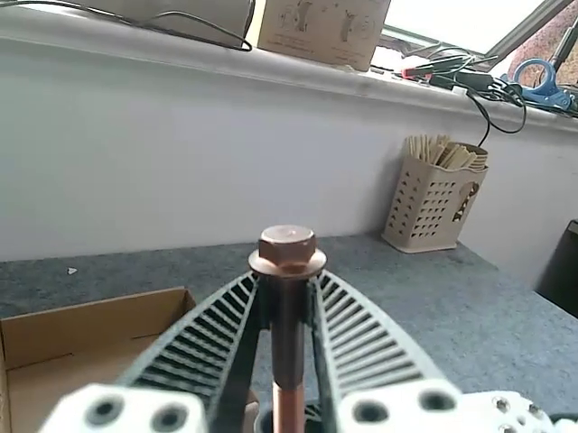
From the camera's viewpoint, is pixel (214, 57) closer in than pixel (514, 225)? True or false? True
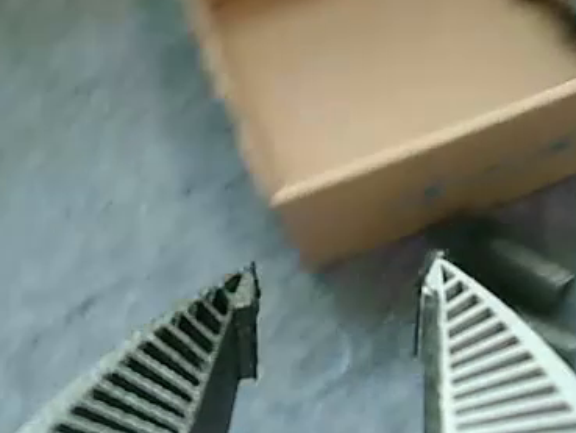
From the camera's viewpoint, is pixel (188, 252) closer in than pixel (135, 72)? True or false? True
